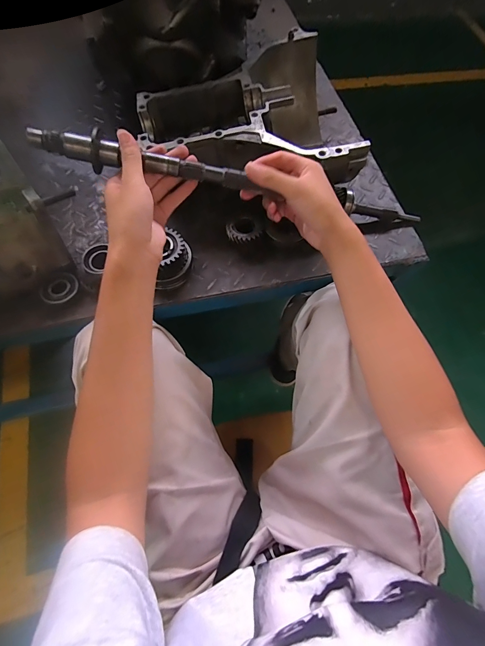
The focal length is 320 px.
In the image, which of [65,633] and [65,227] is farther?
[65,227]

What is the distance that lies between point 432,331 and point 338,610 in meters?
1.318

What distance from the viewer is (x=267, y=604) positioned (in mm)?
302

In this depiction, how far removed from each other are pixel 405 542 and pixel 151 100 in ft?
2.246

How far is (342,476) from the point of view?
1.255ft

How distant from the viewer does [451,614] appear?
8.42 inches

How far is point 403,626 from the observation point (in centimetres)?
22.4

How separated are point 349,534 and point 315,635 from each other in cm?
18.8

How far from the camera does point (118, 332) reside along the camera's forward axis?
0.300 meters

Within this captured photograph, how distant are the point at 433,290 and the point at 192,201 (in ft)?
3.891

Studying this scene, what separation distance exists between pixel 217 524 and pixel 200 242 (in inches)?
14.96

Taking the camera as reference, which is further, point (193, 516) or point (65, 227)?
point (65, 227)

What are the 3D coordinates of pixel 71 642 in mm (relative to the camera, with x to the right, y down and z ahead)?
(-101, 189, 189)

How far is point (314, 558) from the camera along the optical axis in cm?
33.0

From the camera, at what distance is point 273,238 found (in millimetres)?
485

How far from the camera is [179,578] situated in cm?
35.7

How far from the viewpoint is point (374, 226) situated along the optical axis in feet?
1.709

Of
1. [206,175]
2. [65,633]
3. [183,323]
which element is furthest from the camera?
[183,323]

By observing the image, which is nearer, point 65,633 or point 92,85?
point 65,633

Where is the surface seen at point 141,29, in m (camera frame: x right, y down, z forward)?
(-0.149, -0.436, 0.475)

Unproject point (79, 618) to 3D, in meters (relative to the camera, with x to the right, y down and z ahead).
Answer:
(-0.103, 0.187, 0.202)

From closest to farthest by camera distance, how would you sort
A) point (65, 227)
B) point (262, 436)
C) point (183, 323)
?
point (65, 227)
point (262, 436)
point (183, 323)

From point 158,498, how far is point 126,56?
64.6cm
